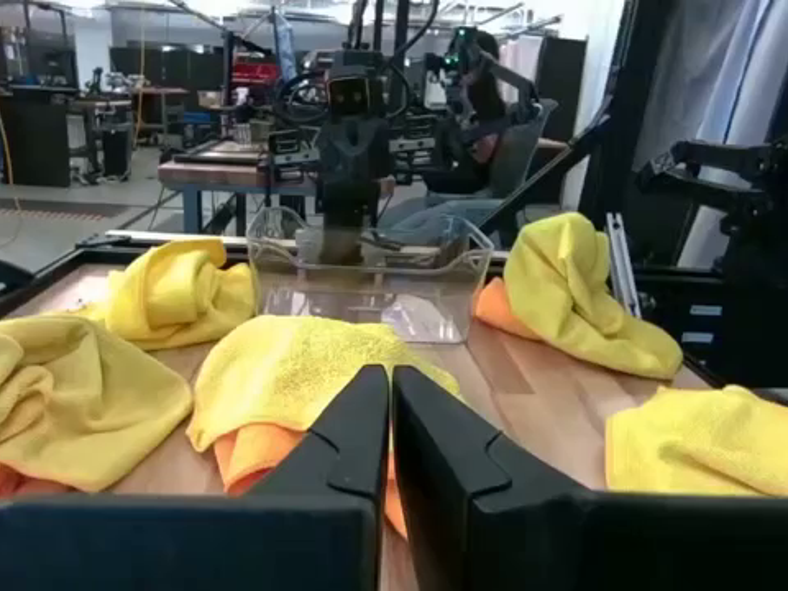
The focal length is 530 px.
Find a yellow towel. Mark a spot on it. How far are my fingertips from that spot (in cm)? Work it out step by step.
Where the fingertips would meet: at (394, 393), depth: about 11.0 cm
Yellow towel: at (565, 306), depth: about 53.8 cm
Ahead = object depth - fingertip depth = 53.8 - 11.0 = 42.8 cm
Right of the fingertips: about 21.3 cm
Down from the fingertips: about -1.3 cm
Distance = sqrt(ahead^2 + right^2 + down^2) = sqrt(42.8^2 + 21.3^2 + (-1.3)^2) = 47.8 cm
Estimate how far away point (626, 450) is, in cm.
36.8
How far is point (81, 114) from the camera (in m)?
4.212
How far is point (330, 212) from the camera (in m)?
0.562
